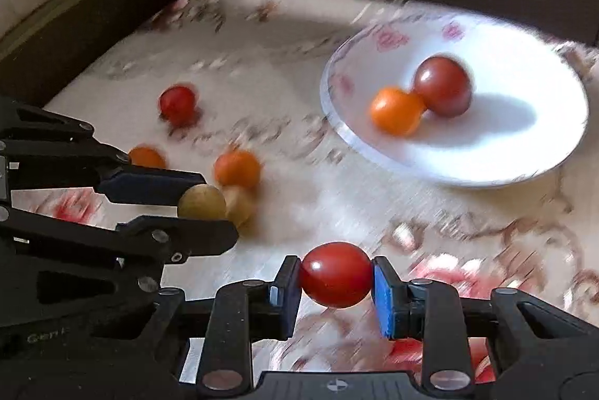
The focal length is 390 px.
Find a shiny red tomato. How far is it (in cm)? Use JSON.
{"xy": [335, 276], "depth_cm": 13.2}
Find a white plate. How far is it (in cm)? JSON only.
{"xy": [524, 122], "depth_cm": 25.4}
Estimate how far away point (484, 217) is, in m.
0.220
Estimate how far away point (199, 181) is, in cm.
18.8
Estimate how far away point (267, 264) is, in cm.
21.5
